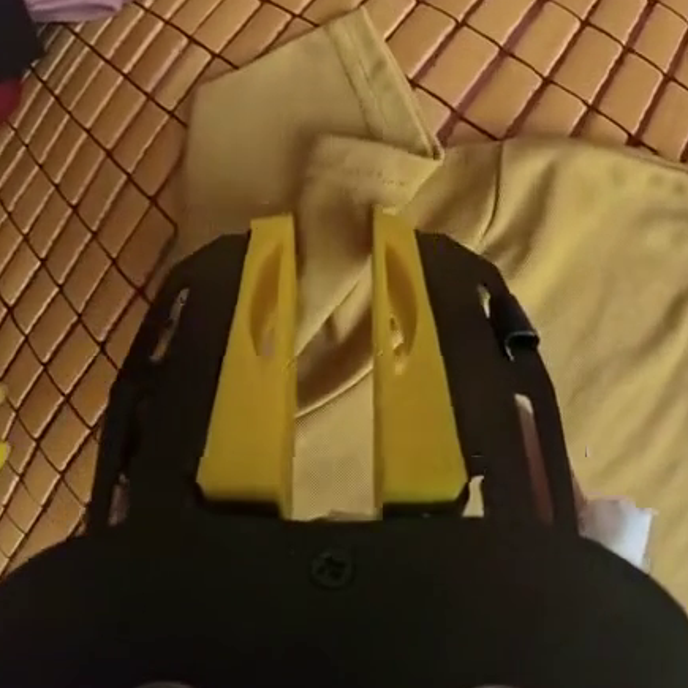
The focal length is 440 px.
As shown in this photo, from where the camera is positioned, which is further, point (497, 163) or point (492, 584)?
point (497, 163)

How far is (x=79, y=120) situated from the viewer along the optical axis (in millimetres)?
204

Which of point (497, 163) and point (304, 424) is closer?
point (497, 163)

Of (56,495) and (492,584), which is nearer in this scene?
(492,584)

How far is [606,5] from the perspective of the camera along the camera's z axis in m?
0.141

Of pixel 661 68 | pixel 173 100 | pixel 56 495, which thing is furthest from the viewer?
pixel 56 495

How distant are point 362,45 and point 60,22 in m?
0.219

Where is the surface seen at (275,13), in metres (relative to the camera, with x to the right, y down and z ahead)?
(-0.034, -0.158, 0.172)

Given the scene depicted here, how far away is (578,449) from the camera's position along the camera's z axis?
0.169 metres

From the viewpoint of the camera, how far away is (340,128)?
172 mm

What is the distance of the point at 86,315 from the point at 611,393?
248 mm

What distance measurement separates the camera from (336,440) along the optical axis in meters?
0.189

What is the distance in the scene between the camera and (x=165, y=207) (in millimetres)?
194

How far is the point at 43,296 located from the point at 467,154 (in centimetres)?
23.4

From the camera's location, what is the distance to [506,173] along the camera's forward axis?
161 millimetres

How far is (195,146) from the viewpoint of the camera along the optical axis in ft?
0.615

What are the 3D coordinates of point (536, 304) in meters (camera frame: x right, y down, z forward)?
(0.076, -0.013, 0.166)

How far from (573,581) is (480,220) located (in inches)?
5.46

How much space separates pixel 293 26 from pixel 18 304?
222 mm

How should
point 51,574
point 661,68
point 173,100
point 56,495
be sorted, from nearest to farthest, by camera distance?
point 51,574
point 661,68
point 173,100
point 56,495

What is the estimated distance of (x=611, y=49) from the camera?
144 millimetres

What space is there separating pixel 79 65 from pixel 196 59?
9.2 centimetres

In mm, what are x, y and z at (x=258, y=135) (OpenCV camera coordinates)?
(-39, -92, 180)
